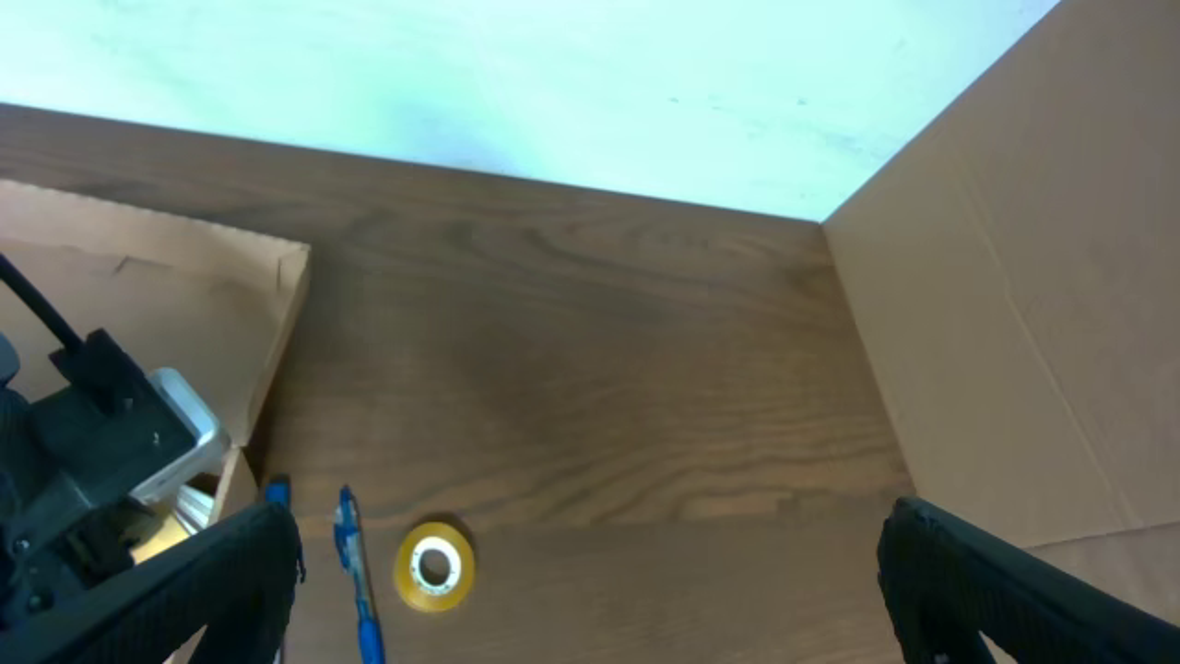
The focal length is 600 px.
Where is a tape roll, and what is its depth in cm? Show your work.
Location: (436, 591)
Opposite edges: (434, 522), (434, 611)
Span in the image = 611 - 522 = 89 px
Actual span ≈ 5.7 cm
Depth = focal length × actual span / span in the image = 600 × 5.7 / 89 = 38.4 cm
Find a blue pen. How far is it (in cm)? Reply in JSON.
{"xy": [345, 532], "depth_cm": 41.1}
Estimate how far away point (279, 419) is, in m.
0.435
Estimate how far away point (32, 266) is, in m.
0.426
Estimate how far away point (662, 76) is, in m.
0.537
